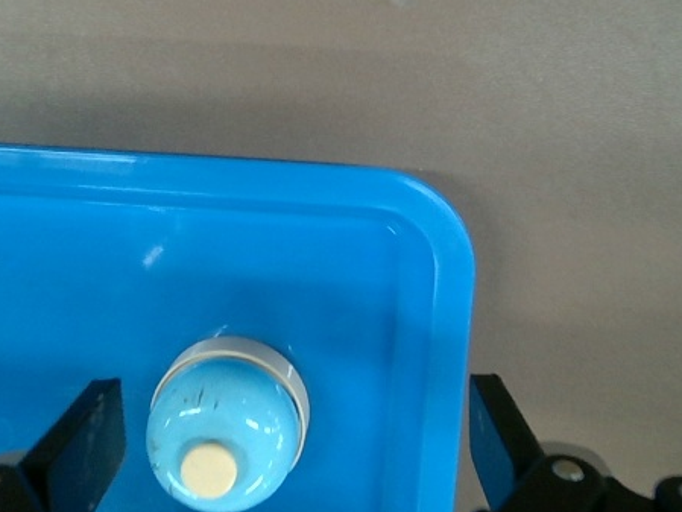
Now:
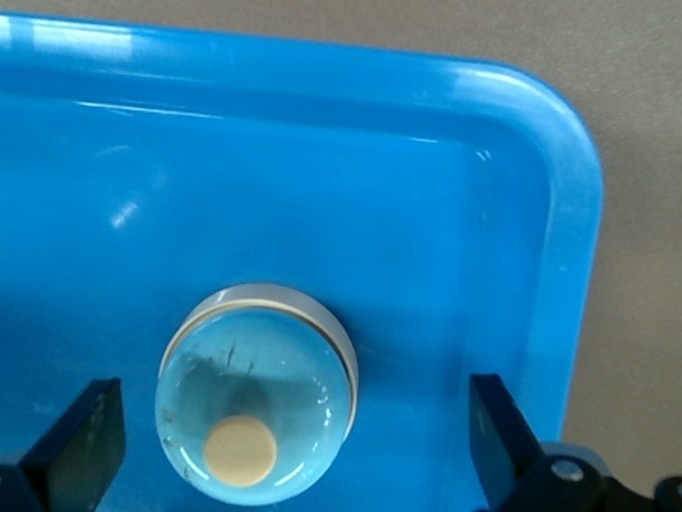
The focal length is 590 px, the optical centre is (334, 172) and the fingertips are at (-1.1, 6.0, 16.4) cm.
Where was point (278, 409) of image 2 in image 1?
[238, 437]
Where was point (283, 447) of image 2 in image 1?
[242, 466]
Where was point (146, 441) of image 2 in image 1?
[142, 465]
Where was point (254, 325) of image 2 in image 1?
[220, 372]
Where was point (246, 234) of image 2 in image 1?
[216, 298]
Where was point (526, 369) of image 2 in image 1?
[426, 398]
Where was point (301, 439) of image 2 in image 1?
[258, 459]
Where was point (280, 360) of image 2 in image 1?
[239, 399]
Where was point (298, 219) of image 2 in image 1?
[255, 285]
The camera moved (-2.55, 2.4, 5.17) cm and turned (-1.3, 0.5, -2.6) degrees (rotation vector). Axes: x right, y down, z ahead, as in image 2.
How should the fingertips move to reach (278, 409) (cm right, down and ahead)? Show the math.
In image 1: (238, 437)
Lens distortion: small
Corrected for the turn = (238, 437) rotated by (1.3, -0.5, 2.6) degrees = (222, 417)
Disparity in x = 222 - 278 = -56 px
Pixels from centre = 222 - 334 = -112 px
Depth = (focal length * move right - pixels from centre * move ahead) / disparity = (590 * (-2.55) - (-112) * 5.17) / (-56) = (-1504.5 - (-579.04)) / (-56) = -925.46 / (-56) = 16.5 cm
Right of the camera = (x - centre x) * depth / focal length = (278 - 334) * 16.5 / 590 = -1.6 cm
Down from the camera = (y - centre y) * depth / focal length = (409 - 172) * 16.5 / 590 = 6.6 cm
Offset = (right, down, depth) - fingertips = (-1.6, 6.6, 16.5) - (-1.1, 6.0, 16.4) = (-0.5, 0.6, 0.1) cm
Between the fingers? yes
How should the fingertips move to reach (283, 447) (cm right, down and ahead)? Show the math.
In image 1: (242, 466)
Lens distortion: small
Corrected for the turn = (242, 466) rotated by (1.3, -0.5, 2.6) degrees = (225, 445)
Disparity in x = 225 - 283 = -58 px
Pixels from centre = 225 - 334 = -109 px
Depth = (focal length * move right - pixels from centre * move ahead) / disparity = (590 * (-2.55) - (-109) * 5.17) / (-58) = (-1504.5 - (-563.53)) / (-58) = -940.97 / (-58) = 16.2 cm
Right of the camera = (x - centre x) * depth / focal length = (283 - 334) * 16.2 / 590 = -1.4 cm
Down from the camera = (y - centre y) * depth / focal length = (447 - 172) * 16.2 / 590 = 7.6 cm
Offset = (right, down, depth) - fingertips = (-1.4, 7.6, 16.2) - (-1.1, 6.0, 16.4) = (-0.3, 1.6, -0.2) cm
Between the fingers? maybe
